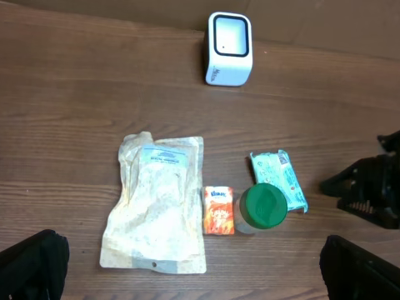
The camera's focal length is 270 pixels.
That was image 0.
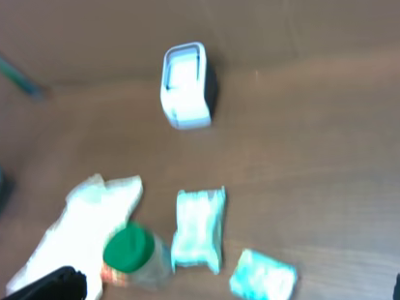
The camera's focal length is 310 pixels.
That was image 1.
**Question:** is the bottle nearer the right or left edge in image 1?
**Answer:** left

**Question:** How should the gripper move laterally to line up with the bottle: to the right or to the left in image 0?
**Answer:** right

